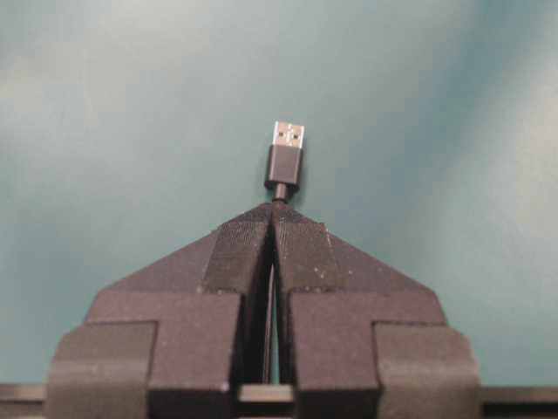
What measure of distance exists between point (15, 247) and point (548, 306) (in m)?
0.20

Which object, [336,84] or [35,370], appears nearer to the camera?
[35,370]

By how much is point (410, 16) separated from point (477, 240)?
126mm

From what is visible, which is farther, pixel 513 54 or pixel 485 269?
pixel 513 54

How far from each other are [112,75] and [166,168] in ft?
0.18

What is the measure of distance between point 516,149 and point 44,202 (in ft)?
0.65

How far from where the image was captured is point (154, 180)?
0.22 m

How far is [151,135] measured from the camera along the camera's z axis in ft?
0.74

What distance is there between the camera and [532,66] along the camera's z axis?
27.5 centimetres

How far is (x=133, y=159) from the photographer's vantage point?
0.723 feet

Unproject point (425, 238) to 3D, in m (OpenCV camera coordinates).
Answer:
(0.058, 0.009, 0.221)

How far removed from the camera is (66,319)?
18.6 cm

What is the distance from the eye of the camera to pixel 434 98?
0.26 meters

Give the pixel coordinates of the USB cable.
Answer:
(286,157)

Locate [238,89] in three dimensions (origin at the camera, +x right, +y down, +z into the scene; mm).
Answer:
(-16, -55, 244)

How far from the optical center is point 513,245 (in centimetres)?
22.6

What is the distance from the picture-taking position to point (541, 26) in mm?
286
